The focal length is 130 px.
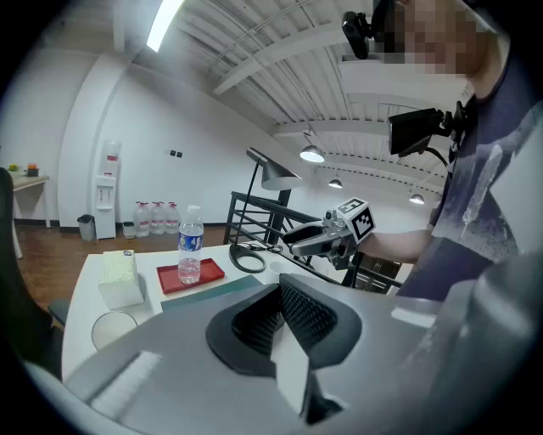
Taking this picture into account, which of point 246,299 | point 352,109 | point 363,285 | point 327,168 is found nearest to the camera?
point 246,299

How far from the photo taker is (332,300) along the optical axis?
0.210 feet

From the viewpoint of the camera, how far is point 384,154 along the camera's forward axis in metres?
2.338

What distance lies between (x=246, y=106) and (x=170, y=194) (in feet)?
7.595

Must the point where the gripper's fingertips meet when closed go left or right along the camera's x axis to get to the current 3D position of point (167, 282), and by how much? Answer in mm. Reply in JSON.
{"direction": "left", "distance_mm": 315}

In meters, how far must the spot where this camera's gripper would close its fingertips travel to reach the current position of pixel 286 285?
0.016

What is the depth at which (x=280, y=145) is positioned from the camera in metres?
3.186

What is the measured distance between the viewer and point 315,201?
4482 millimetres

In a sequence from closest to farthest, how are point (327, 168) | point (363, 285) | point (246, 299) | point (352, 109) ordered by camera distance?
1. point (246, 299)
2. point (352, 109)
3. point (363, 285)
4. point (327, 168)

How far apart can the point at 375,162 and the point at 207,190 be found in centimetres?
411.4

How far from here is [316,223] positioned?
308 mm

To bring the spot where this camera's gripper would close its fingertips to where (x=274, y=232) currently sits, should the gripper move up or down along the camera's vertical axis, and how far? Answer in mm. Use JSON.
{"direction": "down", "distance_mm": 100}

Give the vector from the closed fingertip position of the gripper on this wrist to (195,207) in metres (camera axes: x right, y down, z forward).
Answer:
(-0.202, -0.071, 0.176)

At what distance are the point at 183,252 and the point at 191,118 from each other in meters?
2.516

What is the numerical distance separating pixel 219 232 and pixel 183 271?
246.6 centimetres

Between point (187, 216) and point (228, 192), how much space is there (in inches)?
98.31

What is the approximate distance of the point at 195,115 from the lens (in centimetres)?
167.4

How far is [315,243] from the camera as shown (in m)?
0.247

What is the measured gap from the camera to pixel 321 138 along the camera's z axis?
9.164 feet

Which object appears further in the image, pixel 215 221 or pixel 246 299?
pixel 215 221

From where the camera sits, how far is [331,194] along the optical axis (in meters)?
4.196

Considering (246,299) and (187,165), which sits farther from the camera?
(187,165)

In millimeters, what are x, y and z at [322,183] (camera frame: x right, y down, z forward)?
(1748, -1154, 4394)

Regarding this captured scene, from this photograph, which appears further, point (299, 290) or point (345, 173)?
point (345, 173)

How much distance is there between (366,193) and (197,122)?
4.765m

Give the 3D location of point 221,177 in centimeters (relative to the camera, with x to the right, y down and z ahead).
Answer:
(-106.8, -74.2, 240.6)

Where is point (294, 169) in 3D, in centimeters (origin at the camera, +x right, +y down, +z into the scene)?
(63.7, -141.9, 383.7)
